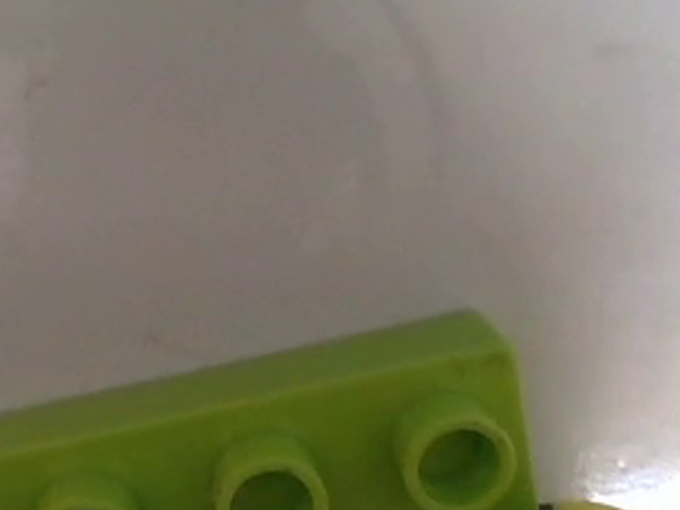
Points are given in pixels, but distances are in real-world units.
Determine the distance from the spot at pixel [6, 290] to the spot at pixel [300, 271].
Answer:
2.7 centimeters or so.
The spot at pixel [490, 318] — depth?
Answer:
About 9.7 centimeters from the camera.
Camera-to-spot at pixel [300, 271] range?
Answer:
Roughly 9.2 centimeters from the viewpoint.
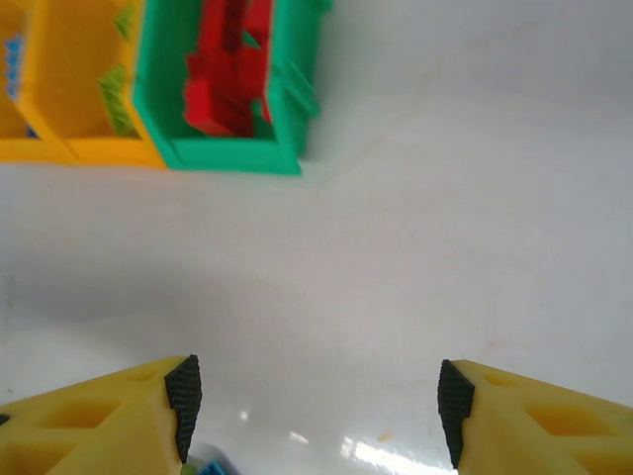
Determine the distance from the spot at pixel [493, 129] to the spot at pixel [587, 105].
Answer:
5.7 centimeters or so.
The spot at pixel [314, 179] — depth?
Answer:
About 31.3 centimeters from the camera.
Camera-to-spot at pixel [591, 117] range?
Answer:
Roughly 24.7 centimeters from the viewpoint.
